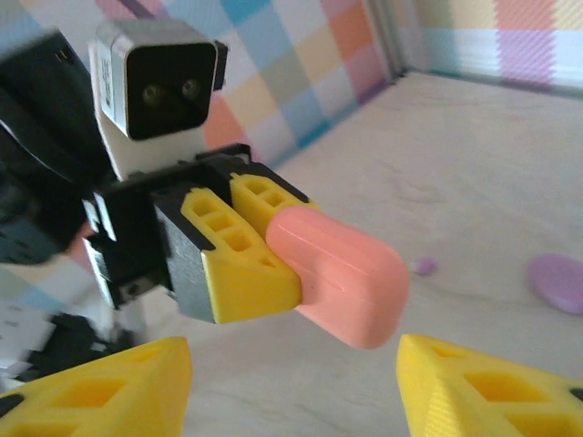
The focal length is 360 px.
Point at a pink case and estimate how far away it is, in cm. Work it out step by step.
Position in the image: (342, 278)
Opposite edges: (268, 244), (401, 311)
Span in the image = √((401 − 268)² + (311 − 244)²) = 149 px
True span ≈ 5.5 cm
Distance from the camera = focal length × true span ÷ span in the image = 360 × 5.5 ÷ 149 = 13.3 cm
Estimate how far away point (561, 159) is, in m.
0.433
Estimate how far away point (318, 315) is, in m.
0.135
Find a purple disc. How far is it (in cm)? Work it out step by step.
Position in the image: (557, 282)
Opposite edges: (555, 254), (555, 306)
Span in the image = 306 − 254 = 52 px
True span ≈ 5.0 cm
Distance from the camera = focal length × true span ÷ span in the image = 360 × 5.0 ÷ 52 = 34.6 cm
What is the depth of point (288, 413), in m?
0.374
